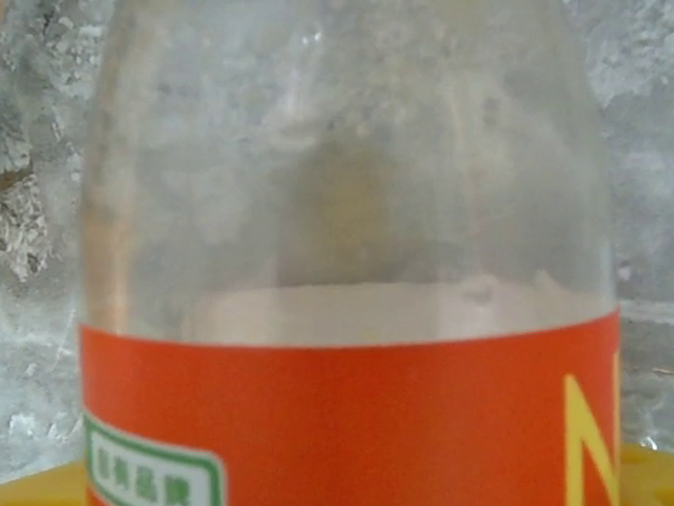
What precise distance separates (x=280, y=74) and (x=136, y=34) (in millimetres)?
27

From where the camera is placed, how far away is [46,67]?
0.319ft

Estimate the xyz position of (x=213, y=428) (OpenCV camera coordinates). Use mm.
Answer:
(-11, 16, 51)

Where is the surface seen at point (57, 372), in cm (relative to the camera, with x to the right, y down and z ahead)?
(-5.1, 2.2, 10.3)

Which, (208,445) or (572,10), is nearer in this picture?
(208,445)

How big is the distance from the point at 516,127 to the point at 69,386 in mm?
90

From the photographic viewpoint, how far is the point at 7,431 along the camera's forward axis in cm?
10.6

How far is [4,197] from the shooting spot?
101mm

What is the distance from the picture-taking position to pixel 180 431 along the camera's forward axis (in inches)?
2.05

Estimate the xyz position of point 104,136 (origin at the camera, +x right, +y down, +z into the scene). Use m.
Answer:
(-0.040, -0.020, 0.097)

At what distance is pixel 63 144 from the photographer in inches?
3.87

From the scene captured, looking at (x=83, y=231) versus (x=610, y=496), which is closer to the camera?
(x=610, y=496)

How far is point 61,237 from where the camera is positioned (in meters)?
0.100

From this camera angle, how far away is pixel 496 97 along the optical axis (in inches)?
3.44

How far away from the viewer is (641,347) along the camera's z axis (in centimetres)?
9.1

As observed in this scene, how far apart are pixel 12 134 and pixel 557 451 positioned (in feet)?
0.326

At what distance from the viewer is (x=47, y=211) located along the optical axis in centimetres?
10.0

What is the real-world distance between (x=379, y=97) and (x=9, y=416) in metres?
0.089

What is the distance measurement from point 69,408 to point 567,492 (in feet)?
0.287

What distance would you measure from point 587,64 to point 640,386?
2.14 inches
